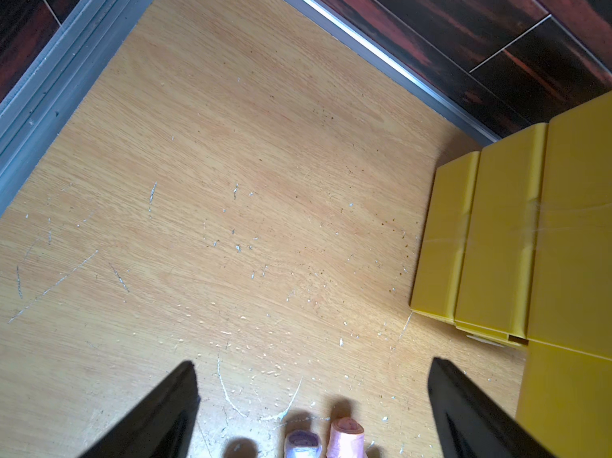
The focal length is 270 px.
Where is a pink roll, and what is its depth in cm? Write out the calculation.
Pixel: (346, 432)
Edges: (330, 437), (364, 437)
Apparent span = 364 − 330 = 34 px
True span ≈ 3.7 cm
Depth = focal length × true span ÷ apparent span = 270 × 3.7 ÷ 34 = 29.4 cm
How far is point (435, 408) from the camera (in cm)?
7.4
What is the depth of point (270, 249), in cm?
32.0
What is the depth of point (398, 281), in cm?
37.1
